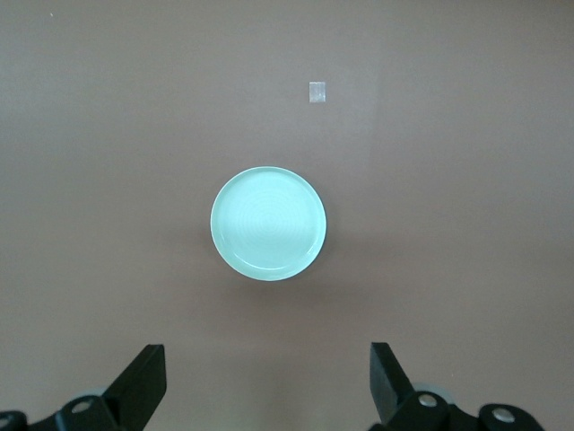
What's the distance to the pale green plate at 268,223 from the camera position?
About 0.566m.
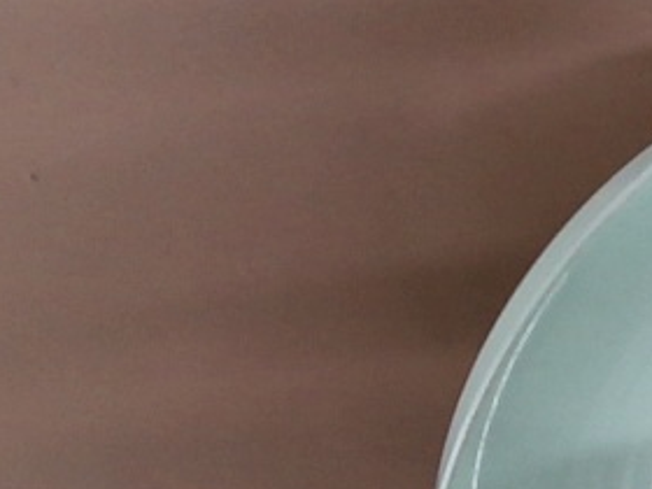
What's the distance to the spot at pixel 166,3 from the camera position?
About 0.276m.
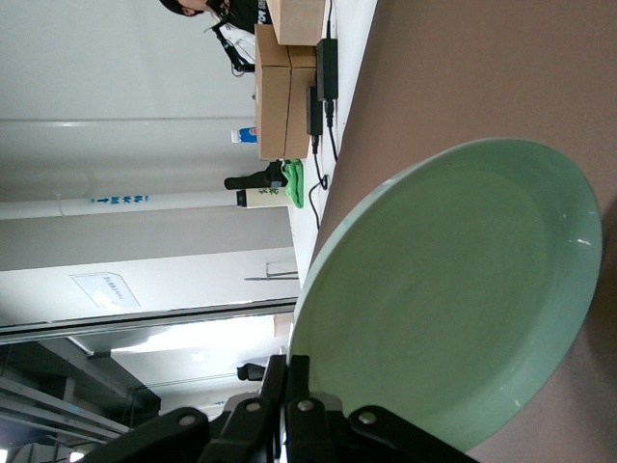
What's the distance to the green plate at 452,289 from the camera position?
About 0.168m.
